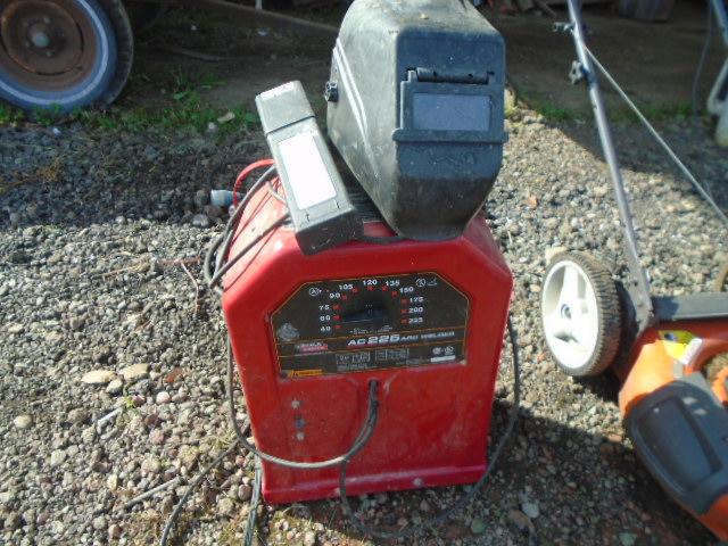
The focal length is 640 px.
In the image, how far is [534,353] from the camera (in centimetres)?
259

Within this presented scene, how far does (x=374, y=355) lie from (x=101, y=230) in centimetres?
194

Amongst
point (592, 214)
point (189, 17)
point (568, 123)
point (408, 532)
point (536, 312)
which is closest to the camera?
point (408, 532)

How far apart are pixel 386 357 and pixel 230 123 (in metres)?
2.47

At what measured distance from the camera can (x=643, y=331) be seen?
208 cm

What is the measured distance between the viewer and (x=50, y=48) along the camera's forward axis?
12.2 feet

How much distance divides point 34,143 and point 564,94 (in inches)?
132

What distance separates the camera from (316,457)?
1.98 meters

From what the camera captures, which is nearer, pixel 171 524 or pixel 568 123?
pixel 171 524

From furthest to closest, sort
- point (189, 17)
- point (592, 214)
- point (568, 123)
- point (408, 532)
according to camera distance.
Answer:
point (189, 17) > point (568, 123) > point (592, 214) > point (408, 532)

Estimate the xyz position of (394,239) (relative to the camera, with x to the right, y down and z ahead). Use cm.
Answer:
(7, -8, 149)

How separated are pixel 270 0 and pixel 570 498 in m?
4.72

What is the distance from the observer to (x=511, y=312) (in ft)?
9.05

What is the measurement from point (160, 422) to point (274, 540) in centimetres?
63

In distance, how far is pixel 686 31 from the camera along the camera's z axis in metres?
5.61

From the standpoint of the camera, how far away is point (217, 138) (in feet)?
12.1

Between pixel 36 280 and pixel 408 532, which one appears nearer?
pixel 408 532

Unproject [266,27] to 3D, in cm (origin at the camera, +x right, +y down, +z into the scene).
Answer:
(-76, -191, 498)

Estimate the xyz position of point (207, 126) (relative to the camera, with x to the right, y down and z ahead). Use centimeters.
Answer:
(-92, -86, 376)

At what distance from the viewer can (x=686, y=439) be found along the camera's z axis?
6.10 feet

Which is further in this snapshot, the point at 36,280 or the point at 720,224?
the point at 720,224

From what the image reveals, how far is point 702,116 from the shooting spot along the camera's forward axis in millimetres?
4281

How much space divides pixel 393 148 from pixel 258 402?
845 mm
